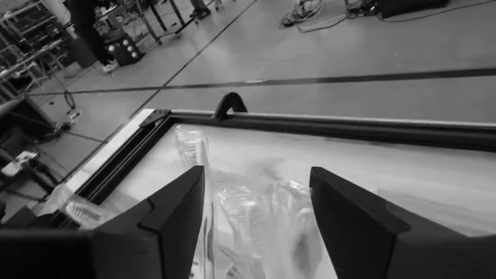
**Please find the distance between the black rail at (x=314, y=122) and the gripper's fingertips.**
About 0.317 meters straight-line.

